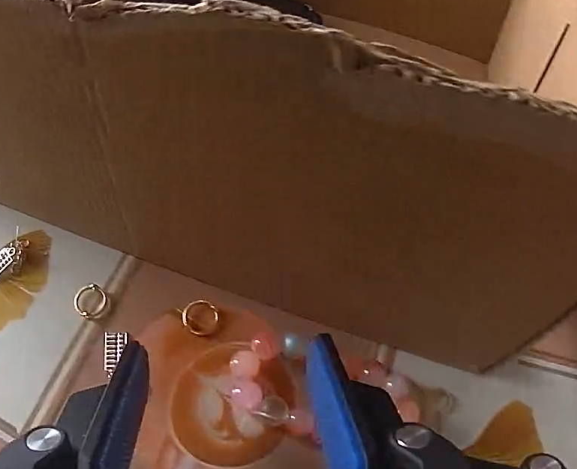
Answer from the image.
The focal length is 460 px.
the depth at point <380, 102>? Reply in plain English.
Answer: 81mm.
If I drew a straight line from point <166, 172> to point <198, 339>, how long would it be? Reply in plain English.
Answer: The distance is about 64mm.
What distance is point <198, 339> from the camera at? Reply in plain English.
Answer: 155mm from the camera.
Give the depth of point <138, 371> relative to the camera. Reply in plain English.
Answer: 102mm or so.
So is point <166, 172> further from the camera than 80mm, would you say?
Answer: Yep.
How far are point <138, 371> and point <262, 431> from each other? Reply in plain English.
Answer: Estimated: 56mm.
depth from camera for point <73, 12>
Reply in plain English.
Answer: Approximately 80mm.
